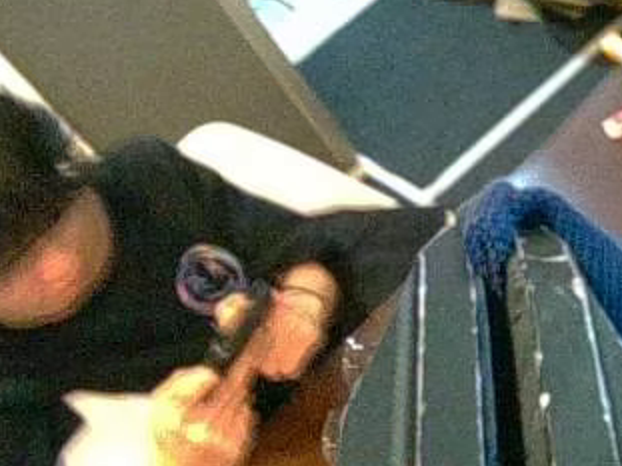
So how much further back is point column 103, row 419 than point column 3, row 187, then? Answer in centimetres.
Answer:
21.9 cm more distance.
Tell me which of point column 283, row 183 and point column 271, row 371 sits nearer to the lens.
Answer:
I'd say point column 271, row 371.
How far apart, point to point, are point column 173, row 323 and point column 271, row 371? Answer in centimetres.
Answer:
22.8 cm or so.
